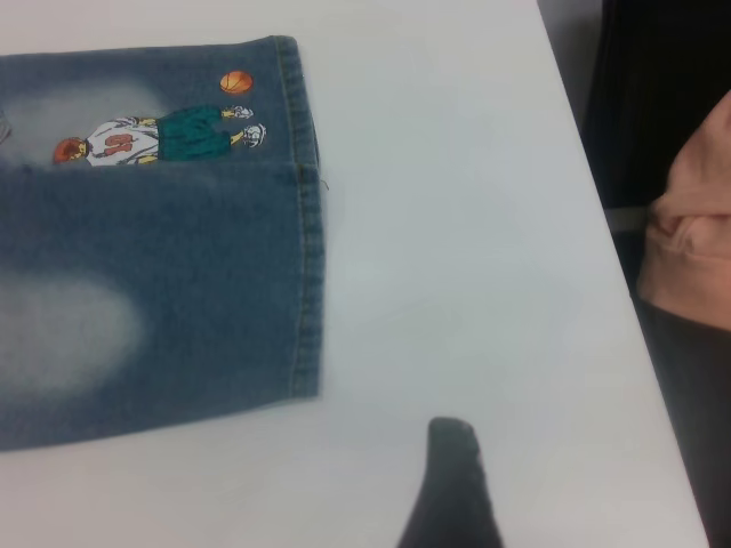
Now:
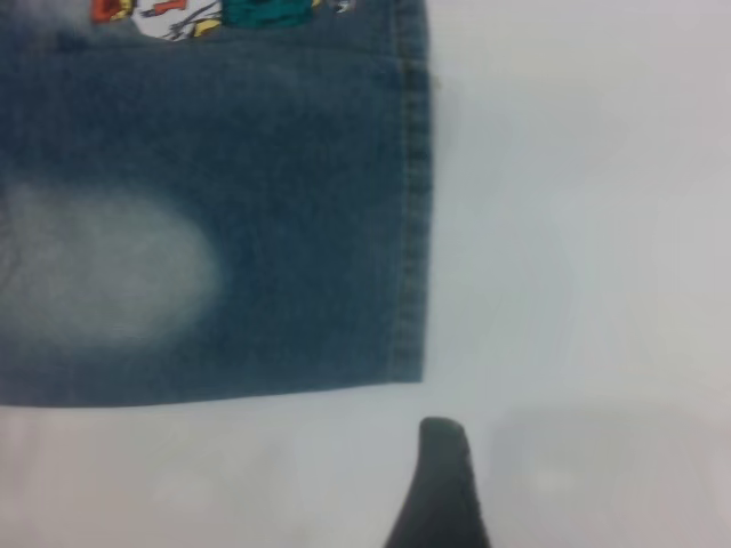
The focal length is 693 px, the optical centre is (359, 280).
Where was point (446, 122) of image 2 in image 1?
[333, 209]
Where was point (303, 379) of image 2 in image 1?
[214, 407]
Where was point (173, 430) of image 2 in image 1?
[91, 462]
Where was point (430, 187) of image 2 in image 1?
[322, 253]
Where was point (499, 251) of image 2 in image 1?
[381, 294]
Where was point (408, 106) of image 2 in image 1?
[302, 195]
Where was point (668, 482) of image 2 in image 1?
[540, 462]
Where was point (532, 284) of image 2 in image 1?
[409, 316]
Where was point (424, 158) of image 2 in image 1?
[317, 231]
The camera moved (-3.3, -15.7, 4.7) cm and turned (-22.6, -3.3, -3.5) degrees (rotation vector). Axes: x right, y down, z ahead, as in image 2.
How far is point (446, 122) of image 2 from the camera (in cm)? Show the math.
Same point in image 1: (333, 209)
Lens distortion: small
With the camera's turn undone = (333, 209) rotated by (22.6, 3.3, 3.5) degrees = (387, -96)
Disparity in y = -96 − 122 = -218 px
Pixels from centre = -96 − 280 = -376 px
Depth = (focal length × move down − pixels from centre × move ahead) ÷ disparity = (693 × (-15.7) − (-376) × 4.7) ÷ (-218) = (-10880.1 − (-1767.2)) ÷ (-218) = -9112.9 ÷ (-218) = 41.8 cm
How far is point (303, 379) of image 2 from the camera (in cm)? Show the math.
Same point in image 1: (214, 407)
Lens distortion: small
With the camera's turn undone = (214, 407) rotated by (22.6, 3.3, 3.5) degrees = (256, 122)
Disparity in y = 122 − 379 = -257 px
Pixels from centre = 122 − 280 = -158 px
Depth = (focal length × move down − pixels from centre × move ahead) ÷ disparity = (693 × (-15.7) − (-158) × 4.7) ÷ (-257) = (-10880.1 − (-742.6)) ÷ (-257) = -10137.5 ÷ (-257) = 39.4 cm
